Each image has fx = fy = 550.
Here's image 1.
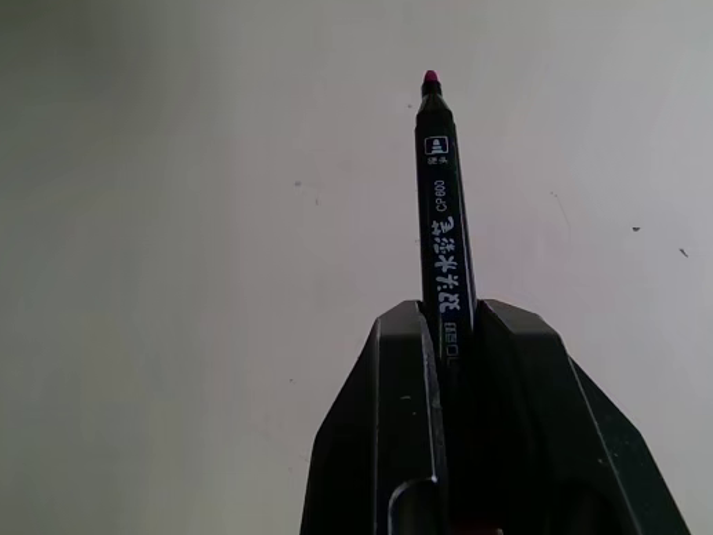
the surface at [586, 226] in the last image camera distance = 0.211 metres
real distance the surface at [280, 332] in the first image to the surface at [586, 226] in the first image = 0.126 metres
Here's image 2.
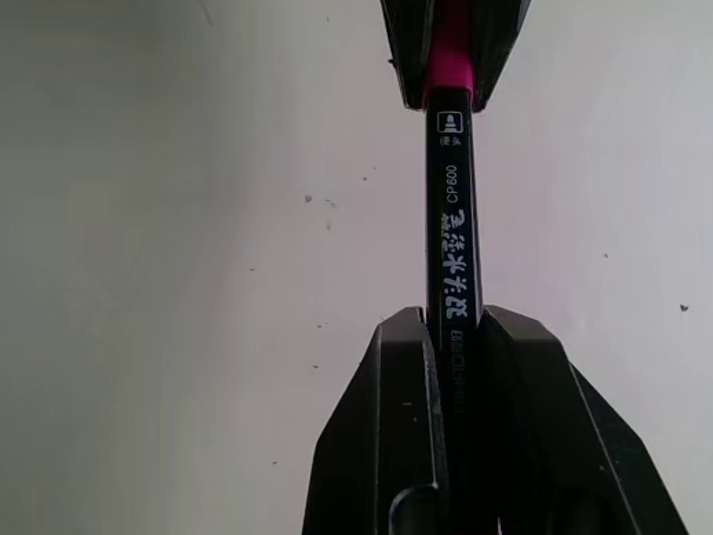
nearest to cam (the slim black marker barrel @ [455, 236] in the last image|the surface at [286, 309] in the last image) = The slim black marker barrel @ [455, 236] in the last image
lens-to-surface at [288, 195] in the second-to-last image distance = 0.201 metres
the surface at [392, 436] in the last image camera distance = 0.061 metres
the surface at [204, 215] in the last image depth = 0.154 metres
